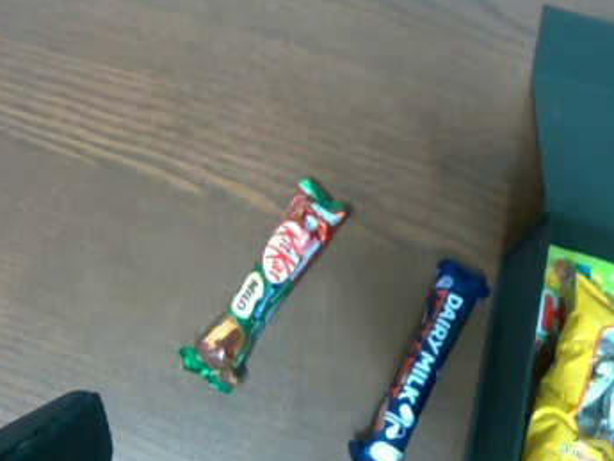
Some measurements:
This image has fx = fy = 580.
**Question:** How much distance separates the camera from the surface at [91, 408]?
**Answer:** 96 mm

**Question:** I wonder if the surface at [467, 438] is further away from the camera than the surface at [89, 32]. Answer yes or no.
**Answer:** no

**Question:** Tell me the distance between the surface at [241, 287] and the surface at [91, 408].
**Answer:** 286 mm

**Question:** Guess how far the surface at [127, 260] is from the lens.
**Answer:** 390 mm

**Question:** Estimate the camera's range to the surface at [276, 360].
**Answer:** 365 mm

**Question:** What is the depth value of the surface at [241, 287]?
**Answer:** 382 mm

